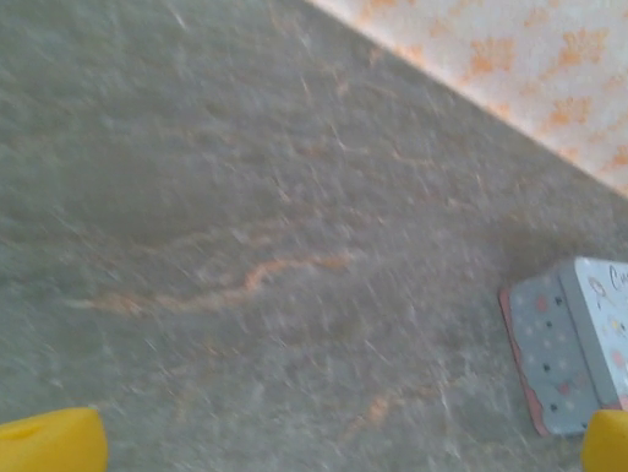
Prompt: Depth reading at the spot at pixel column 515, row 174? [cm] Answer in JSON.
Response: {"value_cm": 51.8}

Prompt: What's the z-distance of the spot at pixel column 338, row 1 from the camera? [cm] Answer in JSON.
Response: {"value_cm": 46.5}

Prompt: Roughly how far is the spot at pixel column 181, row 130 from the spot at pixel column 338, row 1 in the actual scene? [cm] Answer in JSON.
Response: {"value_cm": 24.8}

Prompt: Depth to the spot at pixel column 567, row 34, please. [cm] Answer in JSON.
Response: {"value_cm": 49.1}

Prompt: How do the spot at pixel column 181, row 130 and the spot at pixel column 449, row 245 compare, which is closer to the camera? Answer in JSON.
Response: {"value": "spot at pixel column 181, row 130"}

